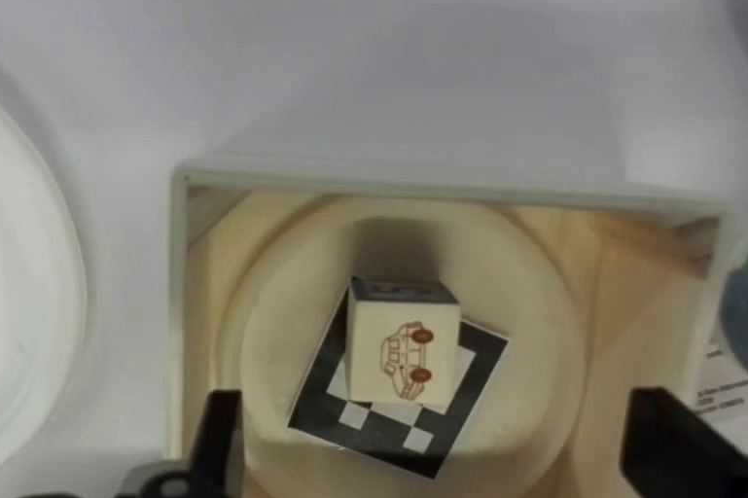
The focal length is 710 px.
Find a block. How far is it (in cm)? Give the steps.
Location: (404, 315)
Opposite edges: (346, 339), (458, 345)
Apparent size = √((458 − 346)² + (345 − 339)²) = 112 px
Physical size ≈ 3.1 cm
Distance = focal length × physical size ÷ apparent size = 710 × 3.1 ÷ 112 = 19.7 cm
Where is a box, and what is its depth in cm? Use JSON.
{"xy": [633, 239], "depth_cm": 20.0}
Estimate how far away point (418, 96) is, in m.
0.215
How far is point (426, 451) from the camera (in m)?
0.246
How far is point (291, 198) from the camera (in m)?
0.220
